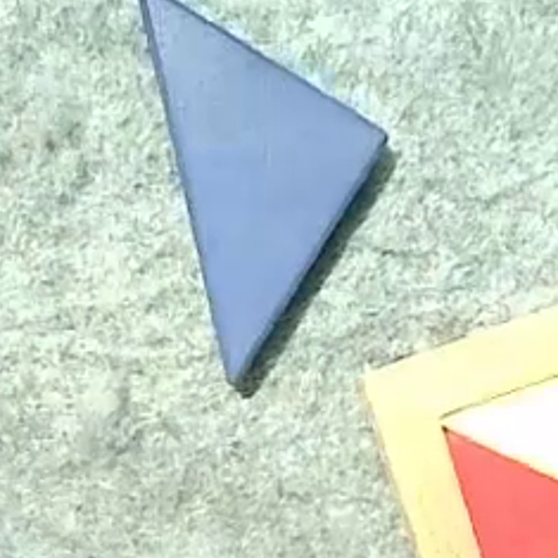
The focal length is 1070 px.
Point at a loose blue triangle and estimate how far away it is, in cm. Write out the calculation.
Pixel: (262, 165)
Edge pixels: (184, 190), (385, 144)
Apparent size = √((385 − 184)² + (190 − 144)²) = 206 px
Real size ≈ 3.4 cm
Distance = focal length × real size ÷ apparent size = 1070 × 3.4 ÷ 206 = 17.7 cm
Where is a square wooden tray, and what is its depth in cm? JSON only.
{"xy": [416, 452], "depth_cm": 18.6}
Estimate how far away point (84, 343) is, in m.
0.194
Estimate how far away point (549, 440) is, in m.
0.184
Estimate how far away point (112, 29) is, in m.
0.184
